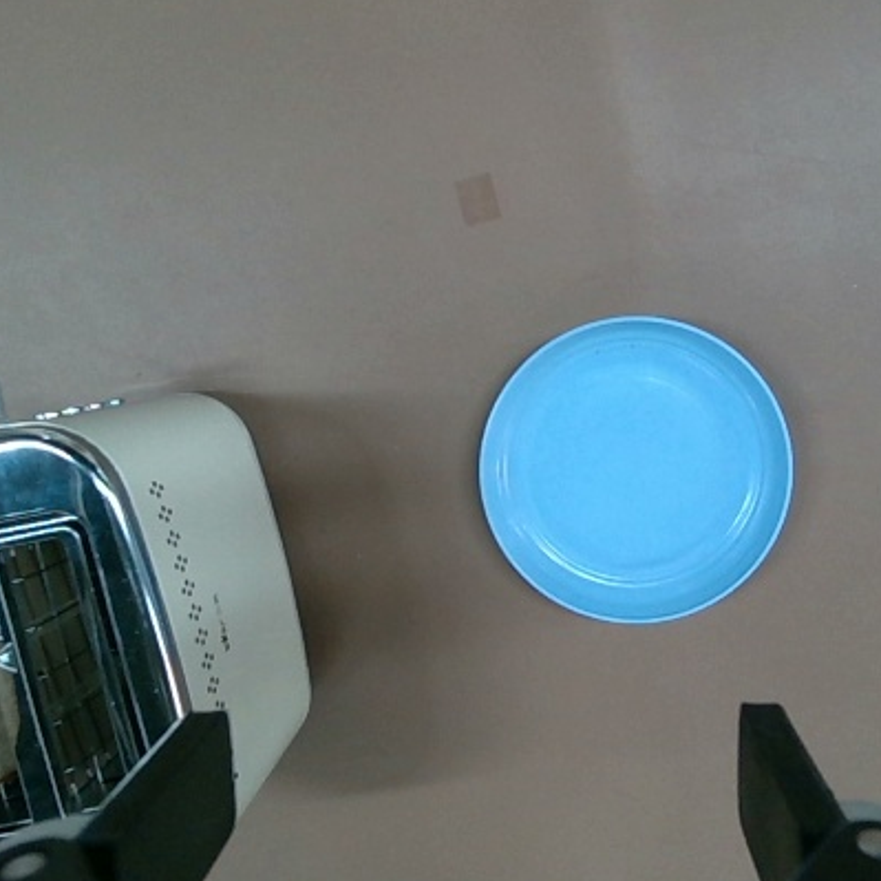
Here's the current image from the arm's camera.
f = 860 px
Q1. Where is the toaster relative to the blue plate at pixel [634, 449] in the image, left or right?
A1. left

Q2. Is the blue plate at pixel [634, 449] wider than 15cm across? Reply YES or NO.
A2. YES

